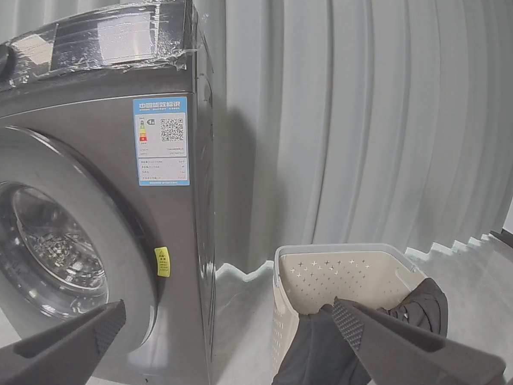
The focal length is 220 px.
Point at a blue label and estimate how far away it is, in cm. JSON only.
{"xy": [161, 142], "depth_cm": 26.2}
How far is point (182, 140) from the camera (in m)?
0.262
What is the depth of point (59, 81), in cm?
22.8
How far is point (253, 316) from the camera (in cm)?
75.3
